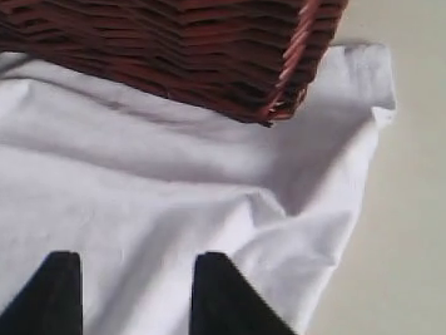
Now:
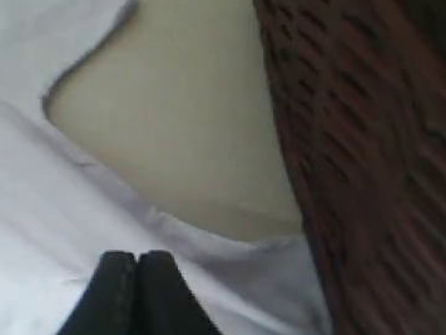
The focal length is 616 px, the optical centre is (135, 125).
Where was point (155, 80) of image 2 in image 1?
out of view
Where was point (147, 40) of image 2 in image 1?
out of view
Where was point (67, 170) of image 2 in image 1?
out of view
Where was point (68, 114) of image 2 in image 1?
out of view
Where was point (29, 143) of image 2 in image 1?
out of view
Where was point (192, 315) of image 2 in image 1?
on the gripper
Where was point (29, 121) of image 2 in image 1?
out of view
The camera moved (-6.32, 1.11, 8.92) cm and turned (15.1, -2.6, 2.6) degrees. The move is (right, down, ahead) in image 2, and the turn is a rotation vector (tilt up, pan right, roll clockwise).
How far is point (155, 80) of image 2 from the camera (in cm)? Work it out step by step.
In image 1: out of view, so can't triangulate
Depth ≈ 36.9 cm
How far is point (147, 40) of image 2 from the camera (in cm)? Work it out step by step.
In image 1: out of view, so can't triangulate
Depth ≈ 39.0 cm
